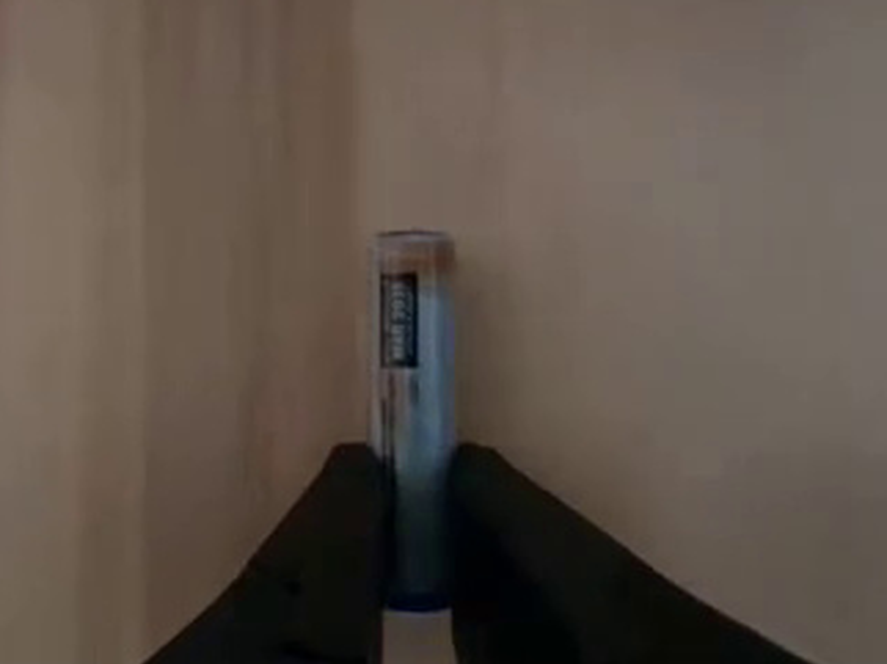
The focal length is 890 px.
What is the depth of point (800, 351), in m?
0.101
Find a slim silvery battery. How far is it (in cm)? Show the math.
Position in the image: (420, 392)
Edge pixels: (413, 232), (413, 610)
Size in the image = 610 - 232 = 378 px
Physical size ~ 4.0 cm
Depth = focal length * physical size / size in the image = 890 * 4.0 / 378 = 9.4 cm
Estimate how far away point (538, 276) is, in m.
0.104
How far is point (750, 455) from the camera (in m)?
0.100
